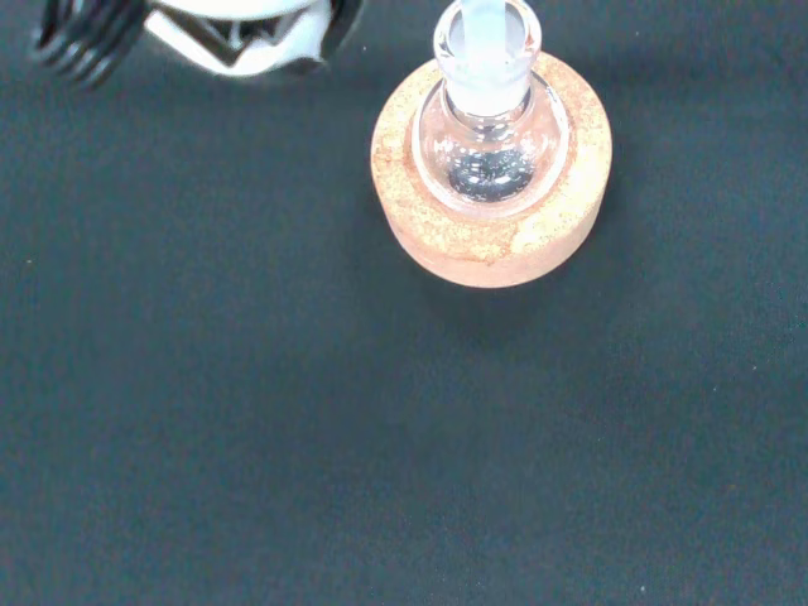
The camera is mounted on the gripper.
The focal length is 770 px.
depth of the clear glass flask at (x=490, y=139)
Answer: 9.3 in
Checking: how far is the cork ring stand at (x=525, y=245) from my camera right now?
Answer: 9.6 in
